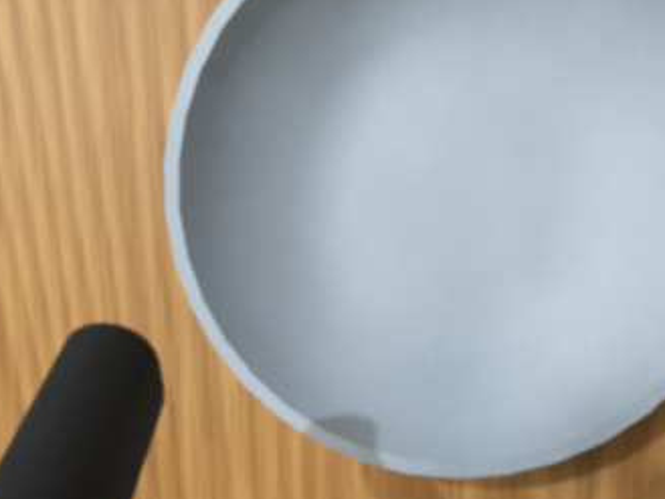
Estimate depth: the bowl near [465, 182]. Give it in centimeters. 15.7 centimeters
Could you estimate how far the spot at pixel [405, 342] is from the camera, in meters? 0.160 meters
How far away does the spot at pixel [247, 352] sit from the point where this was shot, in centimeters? 14.8 centimeters
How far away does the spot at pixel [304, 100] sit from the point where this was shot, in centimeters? 15.8 centimeters
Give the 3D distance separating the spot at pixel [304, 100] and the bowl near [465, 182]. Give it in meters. 0.039 meters
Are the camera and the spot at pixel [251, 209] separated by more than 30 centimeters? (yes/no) No
